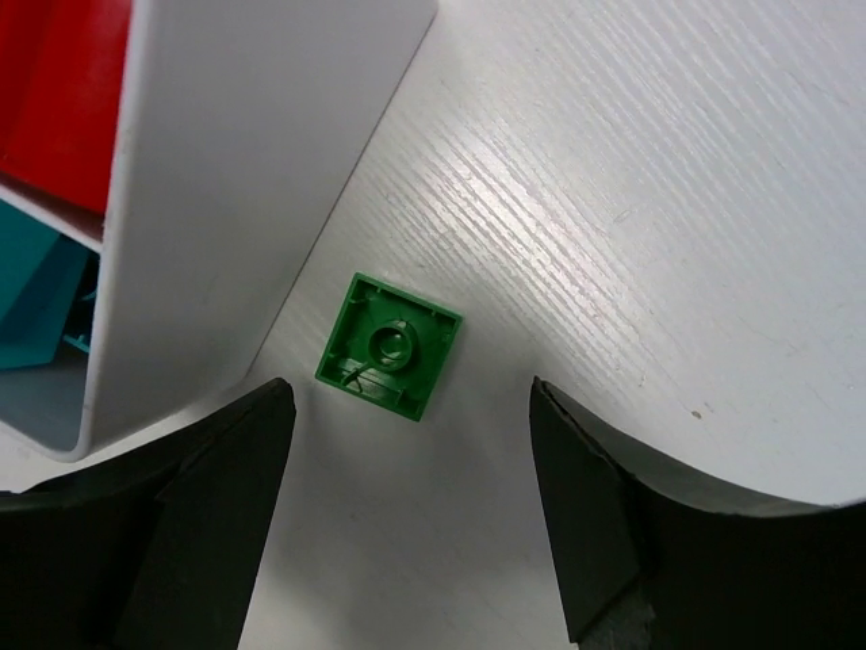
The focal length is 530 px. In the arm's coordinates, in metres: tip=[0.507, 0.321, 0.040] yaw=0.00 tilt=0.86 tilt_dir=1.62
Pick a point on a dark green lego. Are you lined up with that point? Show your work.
Dark green lego: pixel (393, 337)
Spot straight below the gripper: (411, 391)
Gap right in the picture: about -0.006 m
Gap up in the picture: about 0.015 m
Picture right, in the arm's axes = (cos(yaw), sin(yaw)) = (cos(0.00), sin(0.00)) = (1.000, 0.000)
Picture up, in the arm's axes = (-sin(yaw), cos(yaw)) = (0.000, 1.000)
Move = gap right * picture right + gap up * picture up = -0.006 * (1.000, 0.000) + 0.015 * (0.000, 1.000) = (-0.006, 0.015) m
New position = tip + move = (0.507, 0.321) + (-0.006, 0.015) = (0.501, 0.336) m
Length of the move = sqrt((-0.006)^2 + 0.015^2) = 0.016 m
Lined up (within 0.02 m)? 0.016 < 0.02, so yes
